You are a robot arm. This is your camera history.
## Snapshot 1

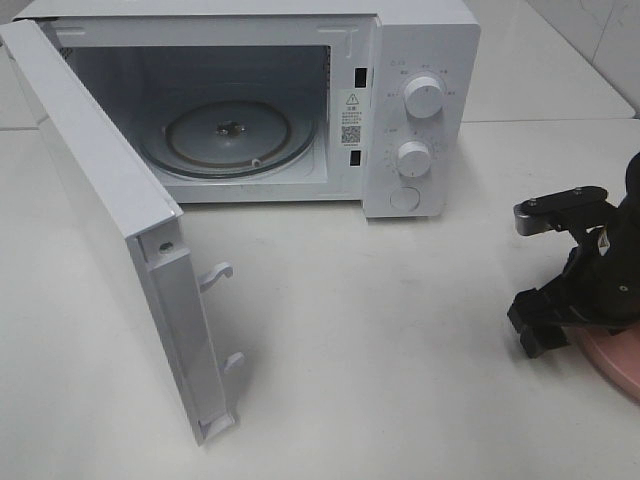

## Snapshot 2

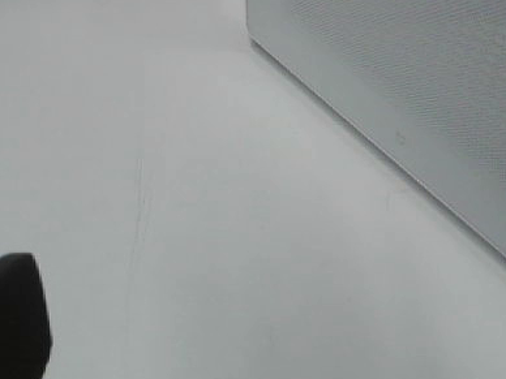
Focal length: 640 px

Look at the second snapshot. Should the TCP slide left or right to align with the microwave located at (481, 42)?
Confirmed: right.
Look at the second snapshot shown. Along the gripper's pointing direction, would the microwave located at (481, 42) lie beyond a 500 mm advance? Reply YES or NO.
NO
